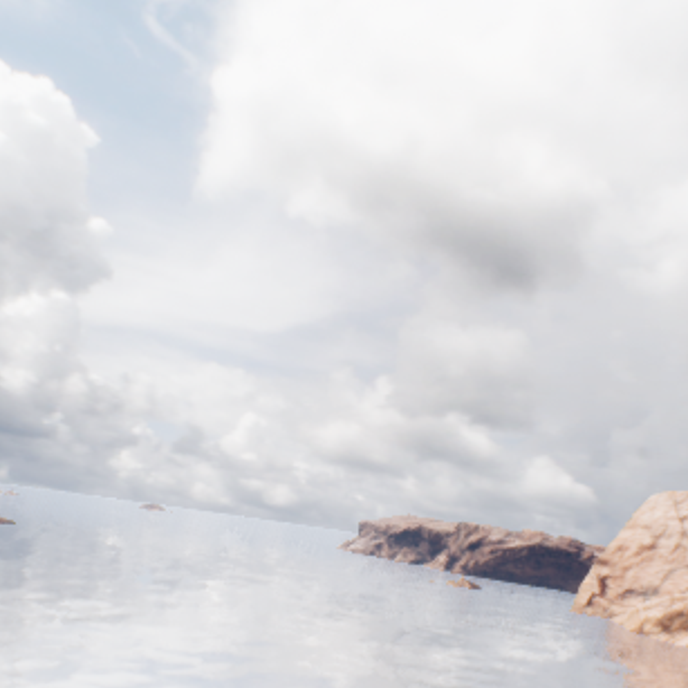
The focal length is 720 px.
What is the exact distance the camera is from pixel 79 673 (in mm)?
44383

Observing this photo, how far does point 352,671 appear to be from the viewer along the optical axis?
186 feet

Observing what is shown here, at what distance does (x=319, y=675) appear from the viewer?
53.3m

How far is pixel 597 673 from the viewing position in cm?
7216

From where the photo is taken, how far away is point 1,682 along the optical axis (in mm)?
40104

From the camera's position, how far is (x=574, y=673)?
7038 cm

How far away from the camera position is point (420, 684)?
5532cm

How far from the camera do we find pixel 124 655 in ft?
167
